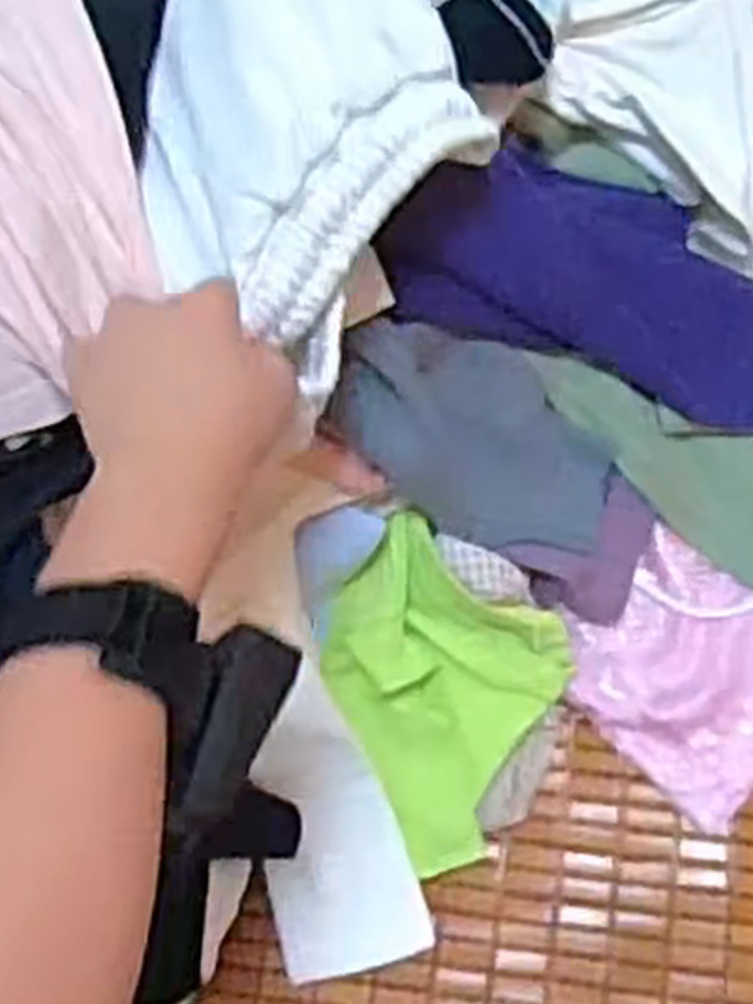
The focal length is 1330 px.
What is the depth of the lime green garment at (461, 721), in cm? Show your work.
Opposite edges: (564, 627), (404, 847)
Real size ≈ 15.3 cm
Apparent size = sqrt((564 - 404)^2 + (847 - 627)^2) = 272 px
Depth = focal length * real size / apparent size = 1330 * 15.3 / 272 = 74.8 cm
